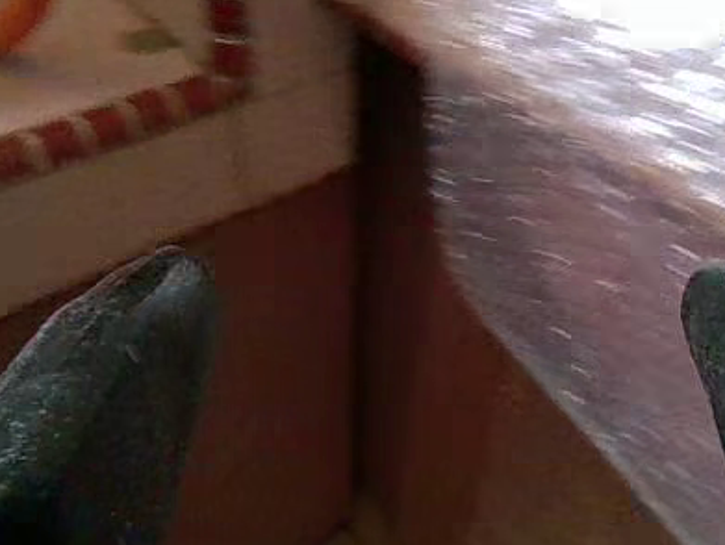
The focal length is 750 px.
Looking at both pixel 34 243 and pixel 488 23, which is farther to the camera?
pixel 34 243

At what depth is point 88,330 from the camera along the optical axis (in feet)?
0.244

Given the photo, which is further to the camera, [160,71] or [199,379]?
[160,71]

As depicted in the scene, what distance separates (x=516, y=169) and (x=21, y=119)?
0.678 feet

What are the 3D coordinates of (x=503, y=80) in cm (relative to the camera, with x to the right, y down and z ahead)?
(3.9, -5.3, 20.0)

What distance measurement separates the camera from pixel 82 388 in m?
0.067

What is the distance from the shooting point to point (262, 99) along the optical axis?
364mm

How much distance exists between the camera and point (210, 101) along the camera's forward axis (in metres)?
0.348

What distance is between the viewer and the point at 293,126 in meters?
0.387

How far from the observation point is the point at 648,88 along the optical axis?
6.59 inches

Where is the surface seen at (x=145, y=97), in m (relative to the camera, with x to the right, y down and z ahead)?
(-0.096, -0.078, 0.330)

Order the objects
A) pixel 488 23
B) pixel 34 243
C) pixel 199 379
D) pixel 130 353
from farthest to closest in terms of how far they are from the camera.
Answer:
pixel 34 243 > pixel 488 23 > pixel 199 379 > pixel 130 353

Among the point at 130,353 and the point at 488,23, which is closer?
the point at 130,353

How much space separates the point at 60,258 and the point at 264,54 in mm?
132

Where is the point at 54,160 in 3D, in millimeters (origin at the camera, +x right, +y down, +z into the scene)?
(-128, -47, 313)

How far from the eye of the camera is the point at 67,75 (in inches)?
13.07

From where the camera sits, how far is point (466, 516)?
52.7cm

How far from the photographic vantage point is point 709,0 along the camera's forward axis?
0.513 feet

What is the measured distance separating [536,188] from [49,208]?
211 mm

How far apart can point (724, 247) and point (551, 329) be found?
0.099 metres

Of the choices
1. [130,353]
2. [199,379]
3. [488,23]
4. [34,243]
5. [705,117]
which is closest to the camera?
[130,353]

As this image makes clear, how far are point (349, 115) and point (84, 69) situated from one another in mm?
138

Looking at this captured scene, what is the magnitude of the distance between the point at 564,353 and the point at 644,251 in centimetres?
7.7
